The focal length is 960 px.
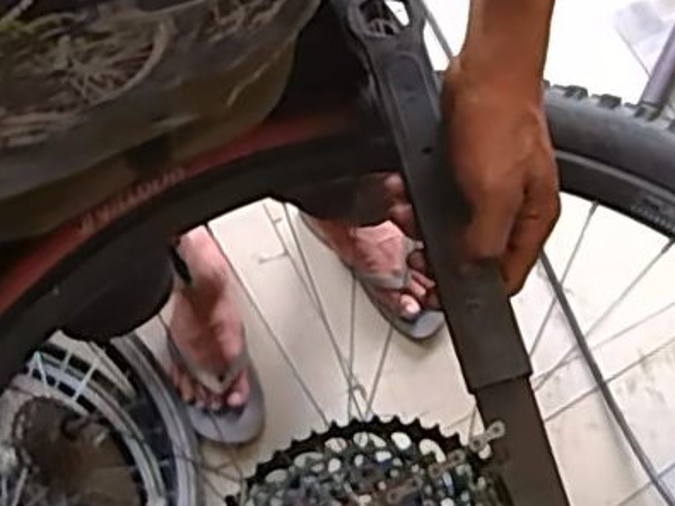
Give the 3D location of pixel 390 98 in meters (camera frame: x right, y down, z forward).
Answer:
(0.032, -0.092, 0.568)

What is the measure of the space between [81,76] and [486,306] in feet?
0.831

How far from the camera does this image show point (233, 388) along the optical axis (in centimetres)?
130.6

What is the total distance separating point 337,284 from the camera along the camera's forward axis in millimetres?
1368

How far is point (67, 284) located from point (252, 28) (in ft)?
1.121

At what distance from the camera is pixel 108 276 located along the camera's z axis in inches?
27.23

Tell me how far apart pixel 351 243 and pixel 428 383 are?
0.724 feet

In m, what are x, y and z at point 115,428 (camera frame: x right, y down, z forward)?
(-0.282, 0.224, 1.259)

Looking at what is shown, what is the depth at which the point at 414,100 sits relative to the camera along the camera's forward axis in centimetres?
56.6

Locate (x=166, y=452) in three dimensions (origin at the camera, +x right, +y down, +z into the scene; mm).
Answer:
(-218, 256, 1264)

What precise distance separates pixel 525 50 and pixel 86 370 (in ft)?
3.022

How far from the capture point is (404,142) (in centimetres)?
55.9

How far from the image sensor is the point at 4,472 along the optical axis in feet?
3.698

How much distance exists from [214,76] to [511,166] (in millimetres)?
158

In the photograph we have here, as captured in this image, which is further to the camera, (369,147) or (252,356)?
(252,356)

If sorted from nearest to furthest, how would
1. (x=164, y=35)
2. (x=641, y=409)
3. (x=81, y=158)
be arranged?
(x=164, y=35) < (x=81, y=158) < (x=641, y=409)

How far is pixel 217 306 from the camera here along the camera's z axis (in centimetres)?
130.5

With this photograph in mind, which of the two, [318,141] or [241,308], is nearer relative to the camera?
[318,141]

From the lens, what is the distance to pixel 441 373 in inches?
52.11

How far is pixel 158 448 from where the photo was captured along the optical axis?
1.264 meters

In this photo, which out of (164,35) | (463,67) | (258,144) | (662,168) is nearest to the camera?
(164,35)

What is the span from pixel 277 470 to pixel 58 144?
0.787 ft

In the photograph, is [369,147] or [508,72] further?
[369,147]
